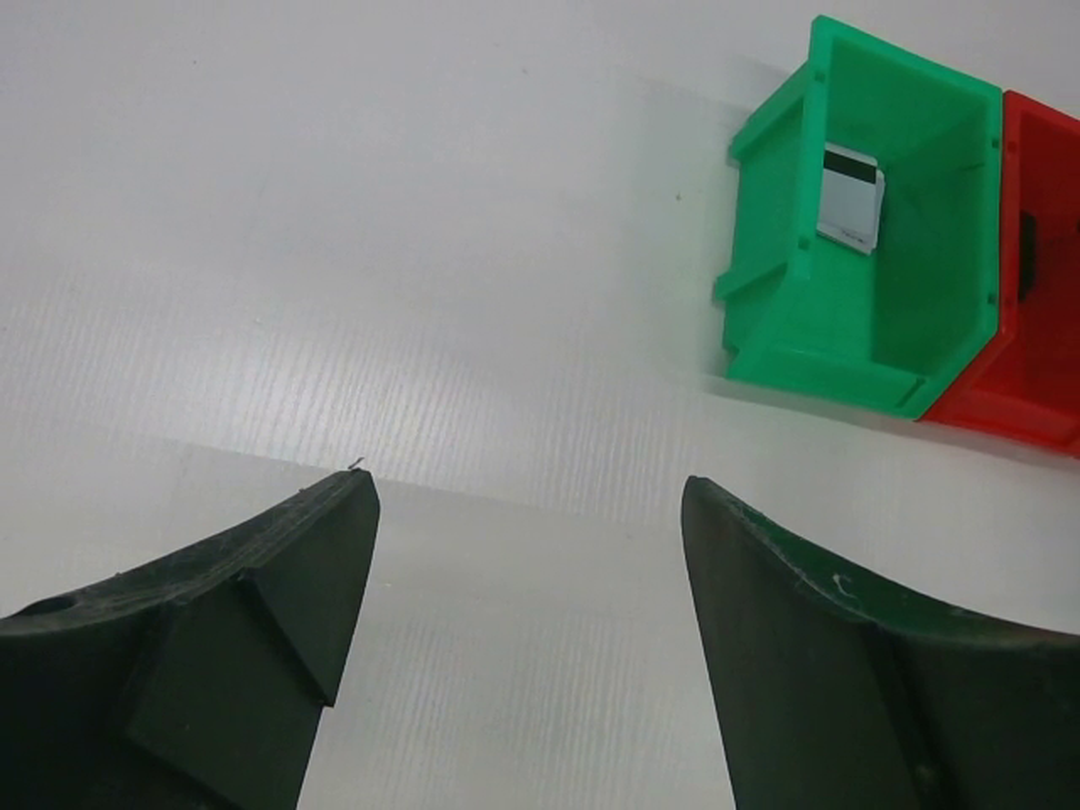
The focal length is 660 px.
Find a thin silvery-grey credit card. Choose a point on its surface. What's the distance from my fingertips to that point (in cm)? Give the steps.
Where the fingertips would meet: at (526, 483), depth ≈ 15.0 cm
Thin silvery-grey credit card: at (847, 198), depth ≈ 39.7 cm
Ahead = object depth - fingertip depth = 39.7 - 15.0 = 24.7 cm
Right of the fingertips ≈ 18.7 cm
Down from the fingertips ≈ -14.5 cm
Total distance = √(ahead² + right² + down²) = √(24.7² + 18.7² + (-14.5)²) = 34.2 cm
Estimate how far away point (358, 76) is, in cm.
33.7
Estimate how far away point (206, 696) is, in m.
0.077
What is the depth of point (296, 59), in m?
0.330
